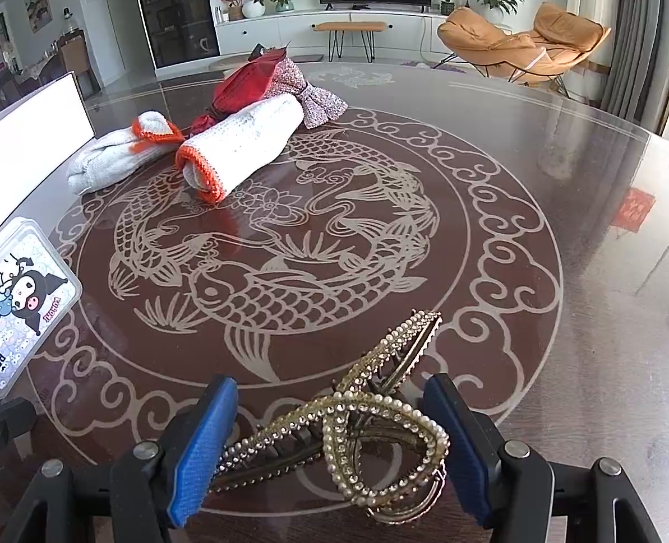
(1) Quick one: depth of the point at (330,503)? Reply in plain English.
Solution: From the viewpoint of this photo, the point at (330,503) is 3.8 inches away.
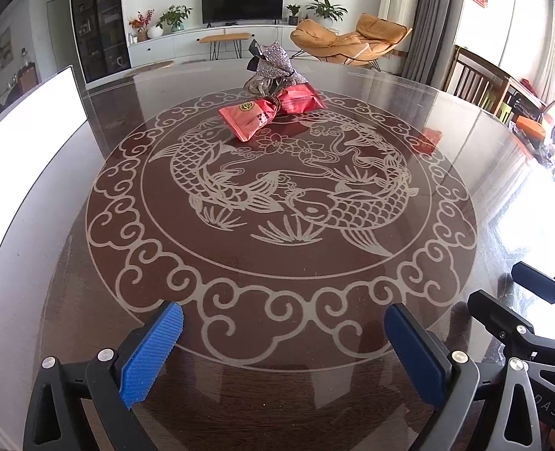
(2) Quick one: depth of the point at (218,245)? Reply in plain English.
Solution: From the viewpoint of this photo, the point at (218,245) is 5.4 inches away.
